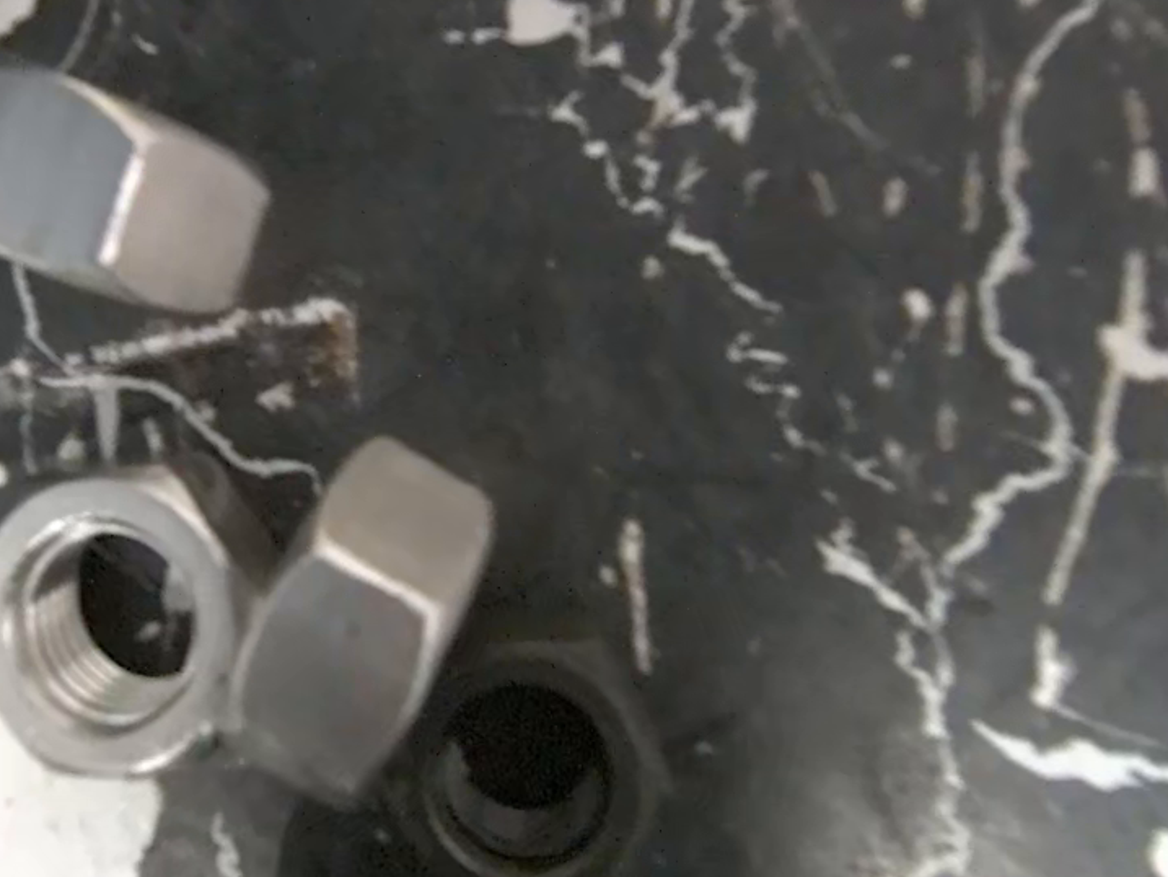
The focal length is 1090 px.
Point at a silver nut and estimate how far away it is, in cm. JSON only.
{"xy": [360, 615], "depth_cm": 7.6}
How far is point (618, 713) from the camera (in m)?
0.09
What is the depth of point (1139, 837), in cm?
9.3
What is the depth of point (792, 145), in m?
0.09
